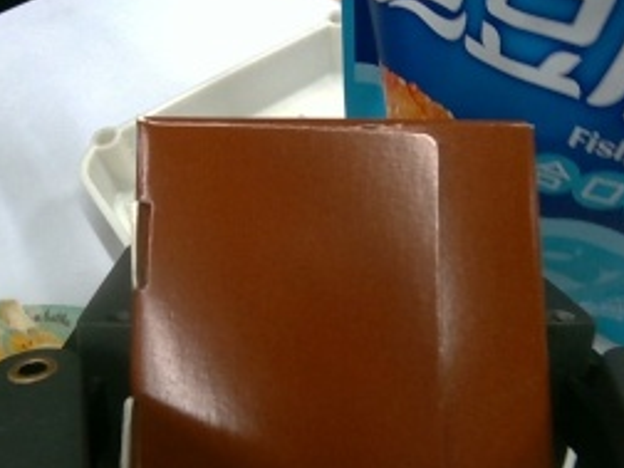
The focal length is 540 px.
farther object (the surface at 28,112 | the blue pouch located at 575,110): surface at 28,112
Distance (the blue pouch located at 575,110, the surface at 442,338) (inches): 4.5
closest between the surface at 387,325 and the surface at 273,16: surface at 387,325
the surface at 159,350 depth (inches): 2.7
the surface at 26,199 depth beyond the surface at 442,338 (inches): 10.0
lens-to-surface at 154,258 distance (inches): 2.8
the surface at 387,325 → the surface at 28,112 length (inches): 15.1
